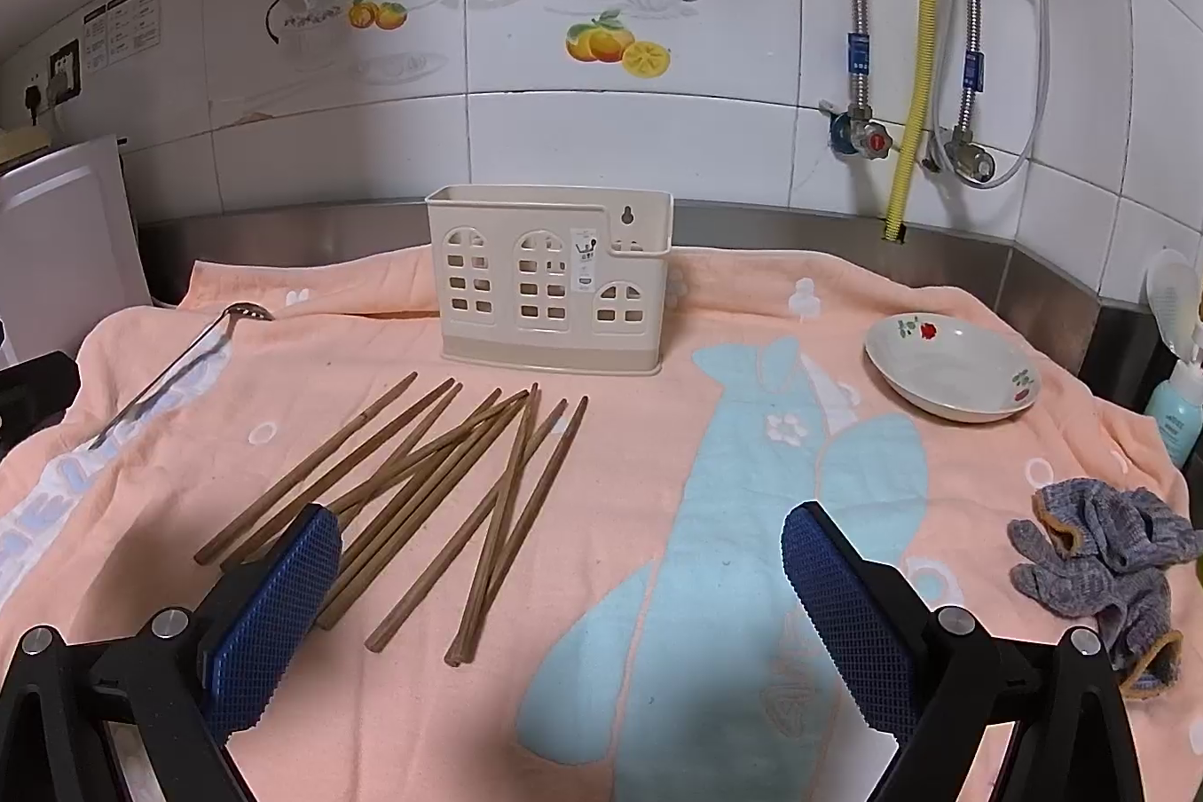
Can the hand, opened 15 inches, get around the cream plastic utensil holder at x=550, y=280? Return a boolean. Answer: true
In terms of depth, which comes first from the camera: the long metal slotted spoon at x=249, y=310 or the white dish at x=954, y=369? Tell me briefly. Answer: Closer: the white dish
